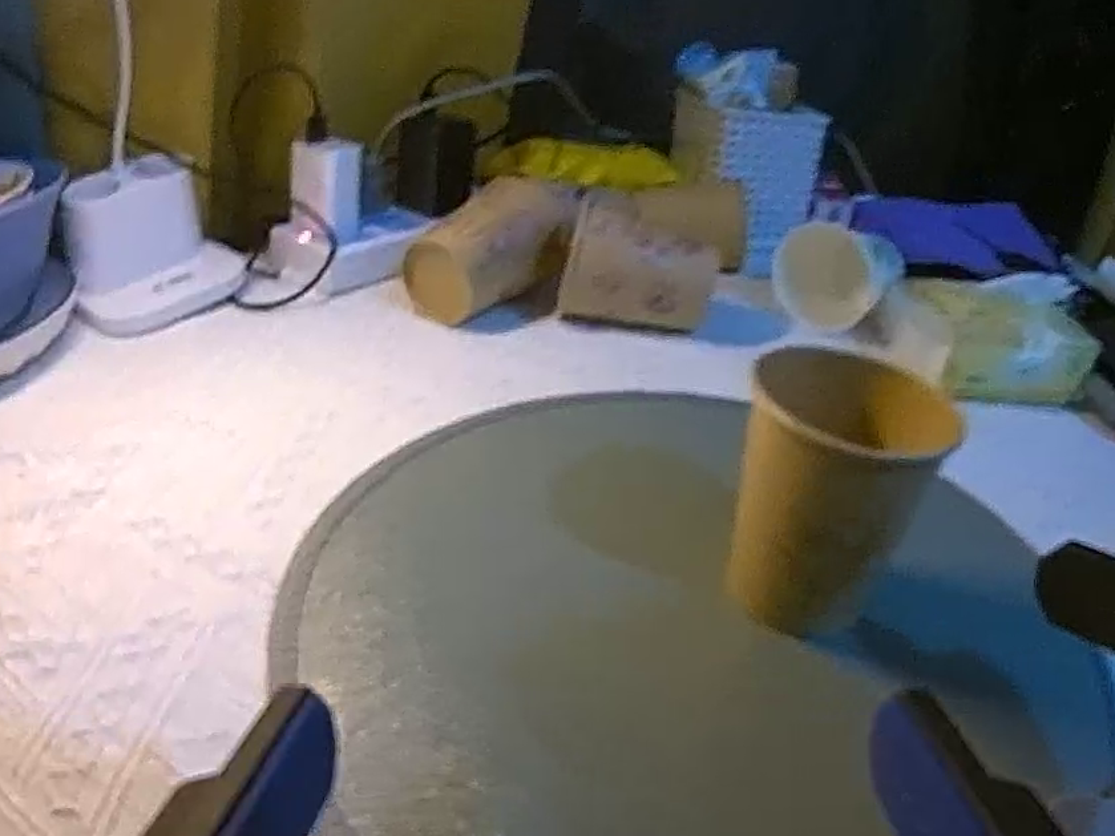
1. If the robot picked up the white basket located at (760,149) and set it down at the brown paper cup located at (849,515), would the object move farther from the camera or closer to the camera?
closer
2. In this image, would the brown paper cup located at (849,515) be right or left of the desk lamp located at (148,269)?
right
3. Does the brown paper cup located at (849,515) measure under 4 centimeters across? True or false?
false
